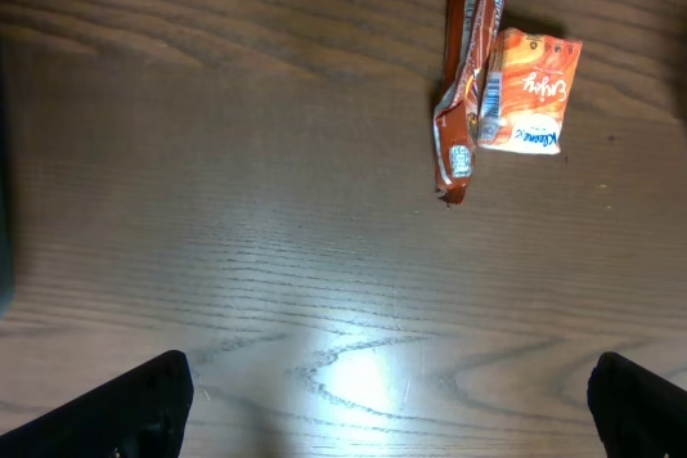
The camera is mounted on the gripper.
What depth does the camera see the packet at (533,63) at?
Approx. 0.257 metres.
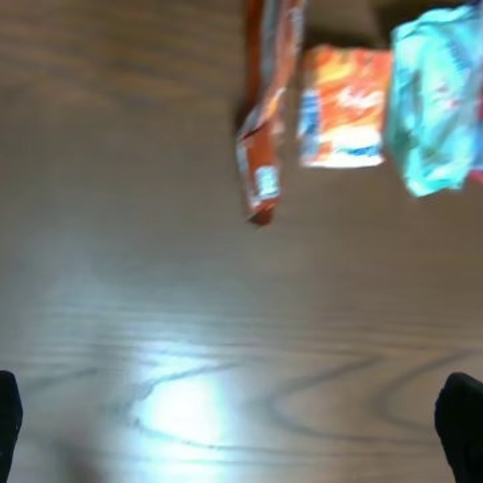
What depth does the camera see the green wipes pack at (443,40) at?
Approx. 0.261 metres.
